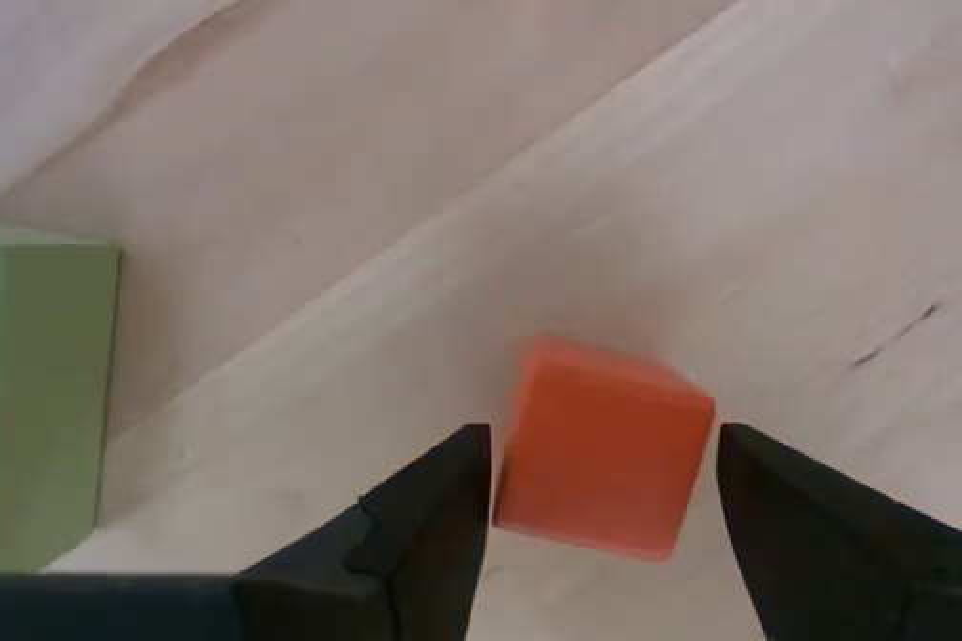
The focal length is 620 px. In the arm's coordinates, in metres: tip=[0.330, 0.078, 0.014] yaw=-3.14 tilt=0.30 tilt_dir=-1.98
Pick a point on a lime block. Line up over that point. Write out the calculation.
Lime block: at (10, 390)
Spot straight below the gripper: (597, 456)
Offset right in the image ≈ -0.097 m
Offset up in the image ≈ 0.014 m
Image right, in the arm's axes = (cos(yaw), sin(yaw)) = (cos(-3.14), sin(-3.14)) = (-1.000, -0.002)
Image up, in the arm's axes = (-sin(yaw), cos(yaw)) = (0.002, -1.000)
Move = offset right × image right + offset up × image up = -0.097 × (-1.000, -0.002) + 0.014 × (0.002, -1.000) = (0.097, -0.014) m
New position = tip + move = (0.330, 0.078) + (0.097, -0.014) = (0.427, 0.064) m
Distance to move = √(0.097² + (-0.014)²) = 0.098 m
Lined up before moving (within 0.02 m)? 0.098 ≥ 0.02, so no
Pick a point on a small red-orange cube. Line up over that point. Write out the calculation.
Small red-orange cube: at (606, 449)
Spot straight below the gripper: (597, 456)
Offset right in the image ≈ 0.000 m
Offset up in the image ≈ 0.002 m
Image right, in the arm's axes = (cos(yaw), sin(yaw)) = (cos(-3.14), sin(-3.14)) = (-1.000, -0.002)
Image up, in the arm's axes = (-sin(yaw), cos(yaw)) = (0.002, -1.000)
Move = offset right × image right + offset up × image up = 0.000 × (-1.000, -0.002) + 0.002 × (0.002, -1.000) = (0.000, -0.002) m
New position = tip + move = (0.330, 0.078) + (0.000, -0.002) = (0.330, 0.076) m
Distance to move = √(0.000² + (-0.002)²) = 0.002 m
Lined up before moving (within 0.02 m)? 0.002 < 0.02, so yes
